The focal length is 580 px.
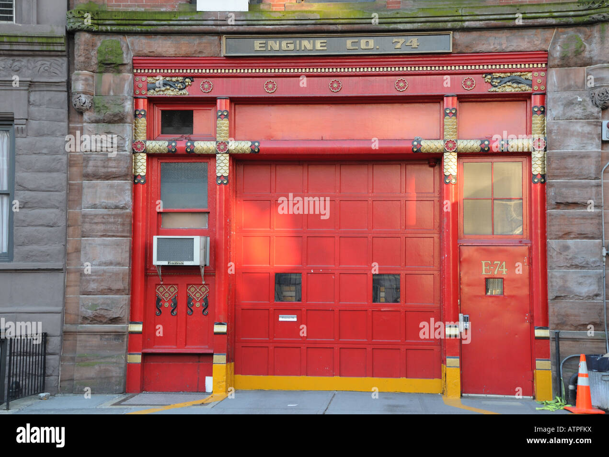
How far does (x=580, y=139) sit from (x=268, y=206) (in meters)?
5.14

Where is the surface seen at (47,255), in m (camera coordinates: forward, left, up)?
(9.65, 4.27, -0.45)

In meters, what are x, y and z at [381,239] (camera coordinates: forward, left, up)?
(9.88, -1.31, -0.19)

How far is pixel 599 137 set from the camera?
9099 millimetres

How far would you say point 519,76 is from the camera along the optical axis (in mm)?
9434

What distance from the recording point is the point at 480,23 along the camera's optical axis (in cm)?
940

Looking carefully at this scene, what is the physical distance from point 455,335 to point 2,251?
25.2ft

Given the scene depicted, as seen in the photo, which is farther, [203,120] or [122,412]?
[203,120]

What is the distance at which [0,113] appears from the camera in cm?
980

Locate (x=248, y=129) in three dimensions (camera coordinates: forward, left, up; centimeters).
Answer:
(994, 96, 170)

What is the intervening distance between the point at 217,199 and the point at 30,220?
314 cm

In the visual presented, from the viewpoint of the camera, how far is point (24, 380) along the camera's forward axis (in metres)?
9.31

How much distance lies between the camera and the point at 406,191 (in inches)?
389

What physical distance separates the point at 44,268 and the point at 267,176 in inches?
157

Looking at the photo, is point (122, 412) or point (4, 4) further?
point (4, 4)

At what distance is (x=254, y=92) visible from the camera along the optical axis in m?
9.80

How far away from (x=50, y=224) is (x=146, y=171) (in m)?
1.82

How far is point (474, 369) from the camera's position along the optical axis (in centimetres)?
939

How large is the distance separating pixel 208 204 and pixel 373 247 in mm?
2907

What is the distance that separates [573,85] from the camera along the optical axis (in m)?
9.18
